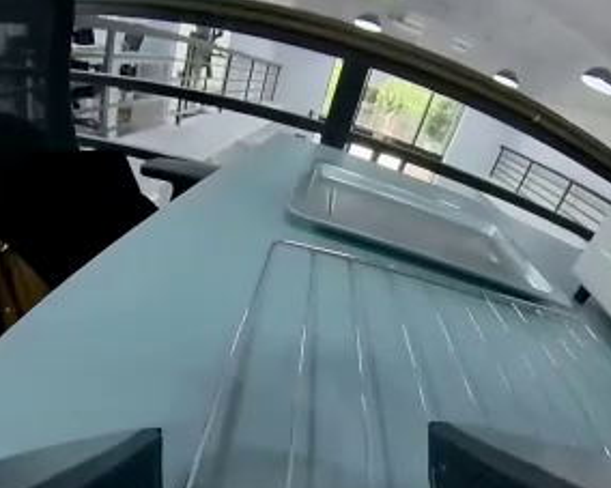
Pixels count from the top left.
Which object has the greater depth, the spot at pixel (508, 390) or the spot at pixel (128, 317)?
spot at pixel (508, 390)

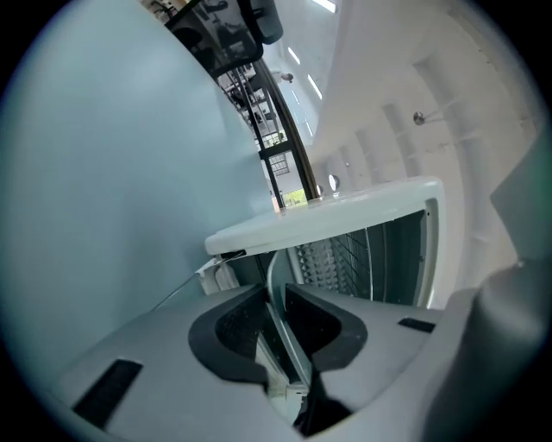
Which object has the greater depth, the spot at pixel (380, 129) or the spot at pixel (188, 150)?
spot at pixel (380, 129)

